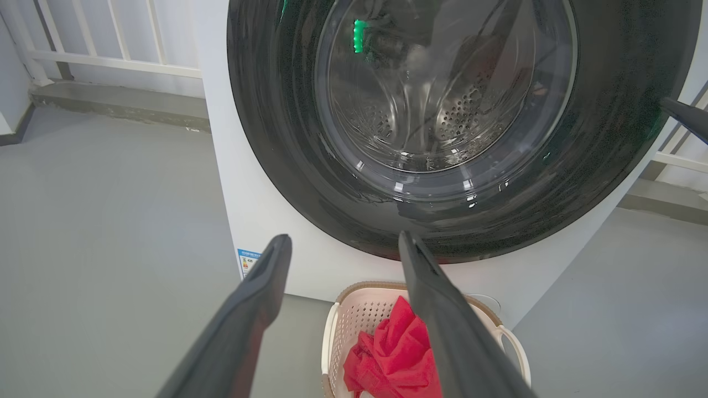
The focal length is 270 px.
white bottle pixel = white bottle not visible
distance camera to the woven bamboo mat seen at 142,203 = can't see any woven bamboo mat
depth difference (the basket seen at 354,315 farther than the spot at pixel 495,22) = 181 mm
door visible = yes
